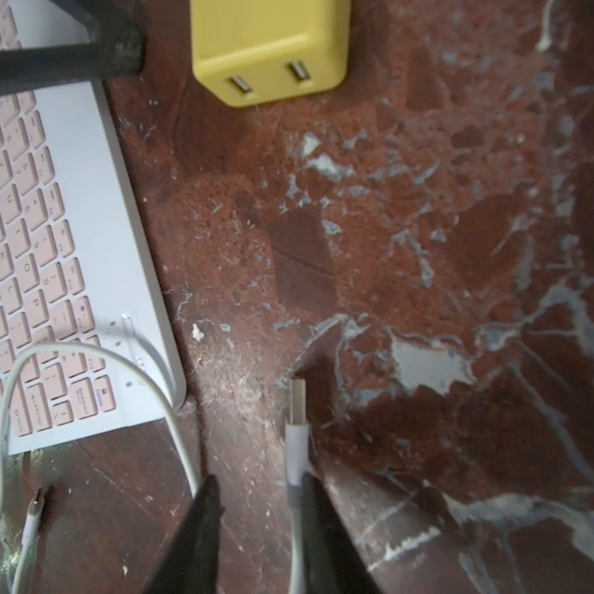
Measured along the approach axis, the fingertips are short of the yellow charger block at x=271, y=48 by 3.9 cm.
